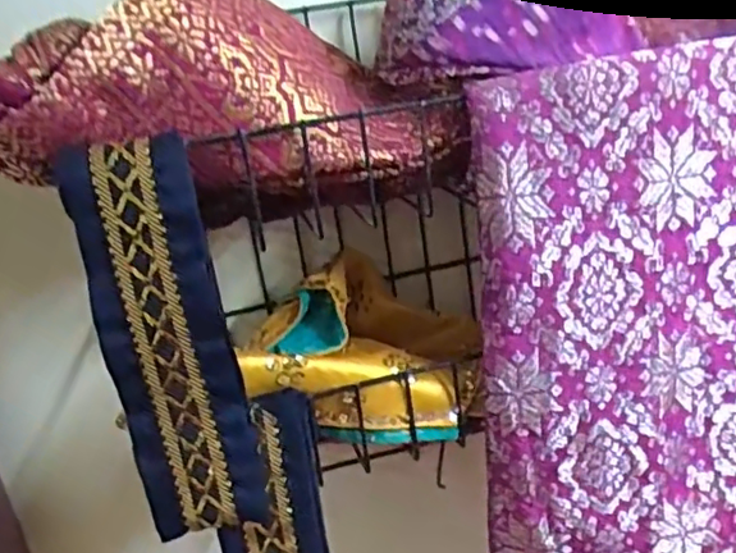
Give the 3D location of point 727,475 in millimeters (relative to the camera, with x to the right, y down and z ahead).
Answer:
(198, 110, 402)

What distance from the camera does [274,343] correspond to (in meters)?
0.400

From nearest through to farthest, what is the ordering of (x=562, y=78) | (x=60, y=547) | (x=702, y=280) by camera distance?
(x=562, y=78)
(x=702, y=280)
(x=60, y=547)

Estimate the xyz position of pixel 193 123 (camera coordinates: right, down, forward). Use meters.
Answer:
(-0.076, -0.066, 0.324)

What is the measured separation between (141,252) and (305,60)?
0.121 m

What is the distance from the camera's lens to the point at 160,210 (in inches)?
11.84

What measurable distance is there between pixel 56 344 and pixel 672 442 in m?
0.356

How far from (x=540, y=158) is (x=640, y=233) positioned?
0.067 meters

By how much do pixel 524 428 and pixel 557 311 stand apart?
0.062 m

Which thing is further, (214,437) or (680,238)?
(680,238)

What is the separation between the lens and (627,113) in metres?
0.351

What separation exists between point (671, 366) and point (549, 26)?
0.591ft

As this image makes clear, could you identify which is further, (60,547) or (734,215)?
(60,547)

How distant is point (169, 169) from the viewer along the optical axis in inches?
12.02

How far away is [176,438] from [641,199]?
0.245 metres

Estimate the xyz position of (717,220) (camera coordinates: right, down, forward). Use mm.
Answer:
(174, -27, 372)

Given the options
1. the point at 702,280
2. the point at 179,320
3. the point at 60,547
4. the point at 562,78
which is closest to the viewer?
the point at 179,320

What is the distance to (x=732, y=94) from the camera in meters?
0.363

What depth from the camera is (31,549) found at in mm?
418

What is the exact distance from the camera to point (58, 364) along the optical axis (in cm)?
44.1

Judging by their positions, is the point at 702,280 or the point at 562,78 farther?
the point at 702,280

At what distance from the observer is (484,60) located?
34.5cm

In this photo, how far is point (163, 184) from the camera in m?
0.301
